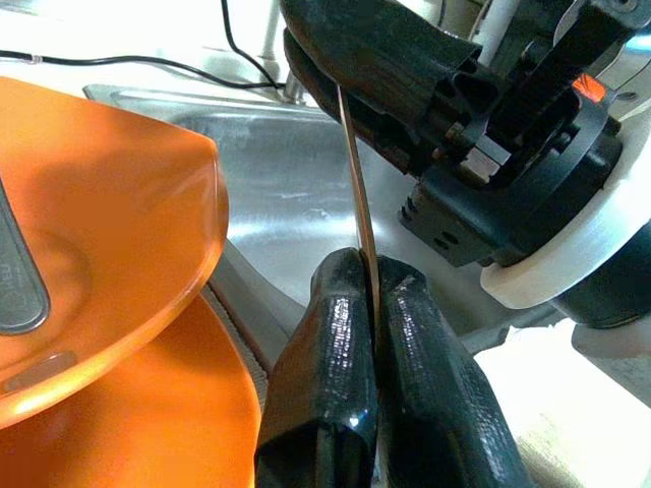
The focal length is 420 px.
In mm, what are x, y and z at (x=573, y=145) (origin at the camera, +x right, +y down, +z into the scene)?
(57, -23, 95)

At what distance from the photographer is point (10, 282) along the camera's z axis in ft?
0.499

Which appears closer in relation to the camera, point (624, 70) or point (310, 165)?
point (624, 70)

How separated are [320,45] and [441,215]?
0.190 ft

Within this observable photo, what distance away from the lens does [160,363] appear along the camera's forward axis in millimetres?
167

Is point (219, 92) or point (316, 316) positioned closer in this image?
point (316, 316)

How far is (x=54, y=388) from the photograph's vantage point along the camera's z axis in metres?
0.082

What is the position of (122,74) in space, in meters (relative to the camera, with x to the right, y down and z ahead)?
(-0.221, -0.182, 0.434)

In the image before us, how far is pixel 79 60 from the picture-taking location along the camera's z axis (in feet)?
1.364

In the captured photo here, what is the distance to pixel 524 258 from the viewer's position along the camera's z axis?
0.350ft

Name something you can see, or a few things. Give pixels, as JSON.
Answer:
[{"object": "thin handle", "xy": [357, 192]}]

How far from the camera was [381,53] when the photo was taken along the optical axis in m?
0.108

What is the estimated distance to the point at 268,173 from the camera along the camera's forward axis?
1.806ft

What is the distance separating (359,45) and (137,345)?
95 millimetres

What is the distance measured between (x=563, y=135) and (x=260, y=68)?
1.632 ft

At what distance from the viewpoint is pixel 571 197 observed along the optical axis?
0.097 metres

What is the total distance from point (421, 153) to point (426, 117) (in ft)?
0.054
